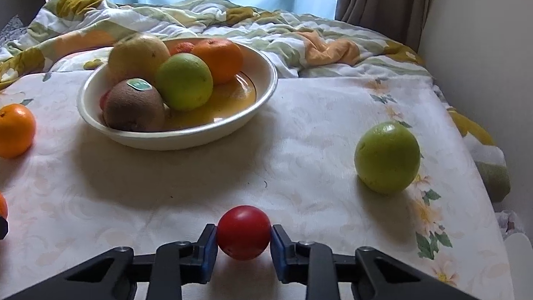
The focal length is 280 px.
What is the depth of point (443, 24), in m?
0.793
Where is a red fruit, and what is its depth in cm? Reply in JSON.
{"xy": [243, 235], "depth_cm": 12.6}
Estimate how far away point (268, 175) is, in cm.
20.9
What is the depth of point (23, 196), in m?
0.184
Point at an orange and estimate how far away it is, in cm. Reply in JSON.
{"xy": [11, 131], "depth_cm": 19.4}
